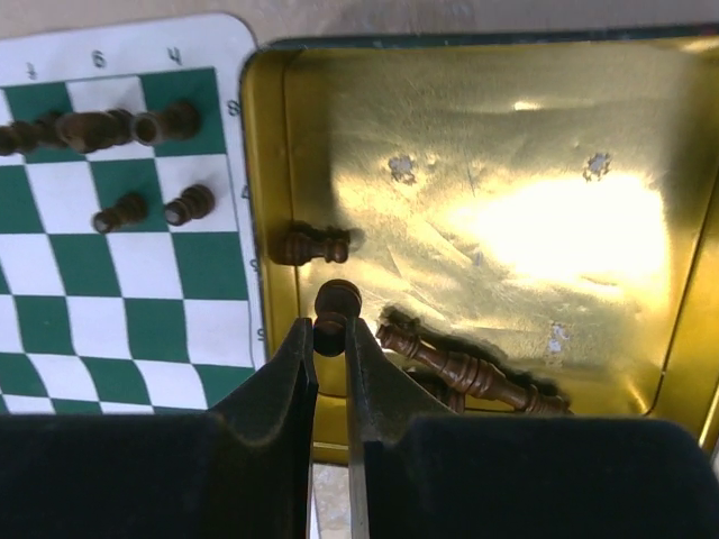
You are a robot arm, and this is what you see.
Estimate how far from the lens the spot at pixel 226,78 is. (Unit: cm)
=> 20.8 cm.
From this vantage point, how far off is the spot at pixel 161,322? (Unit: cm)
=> 26.1 cm.
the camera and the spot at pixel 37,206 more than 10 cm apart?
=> Yes.
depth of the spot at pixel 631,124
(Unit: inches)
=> 7.5 in.
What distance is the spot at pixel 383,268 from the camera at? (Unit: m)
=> 0.228 m.
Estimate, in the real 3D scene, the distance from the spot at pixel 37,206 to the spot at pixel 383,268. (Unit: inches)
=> 7.2 in.
